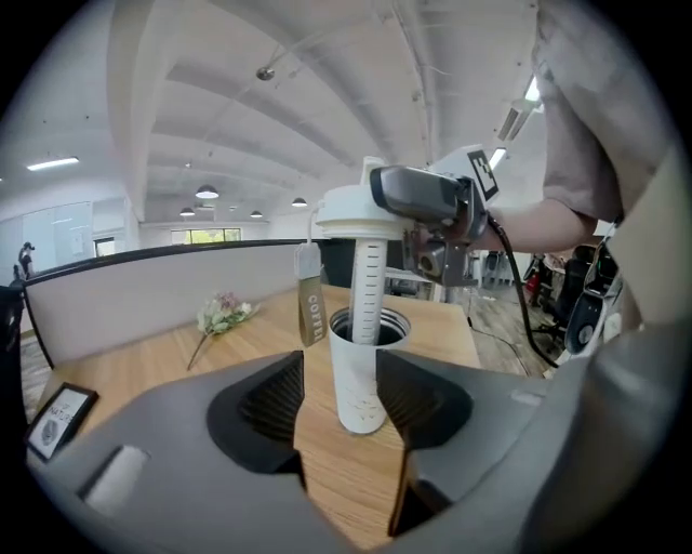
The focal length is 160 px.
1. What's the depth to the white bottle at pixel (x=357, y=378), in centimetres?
14.2
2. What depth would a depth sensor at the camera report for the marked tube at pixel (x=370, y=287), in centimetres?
13.4
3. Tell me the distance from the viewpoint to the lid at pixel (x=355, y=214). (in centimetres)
11.2
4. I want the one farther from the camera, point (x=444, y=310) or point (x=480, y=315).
point (x=480, y=315)
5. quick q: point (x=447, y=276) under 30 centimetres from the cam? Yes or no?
Yes.
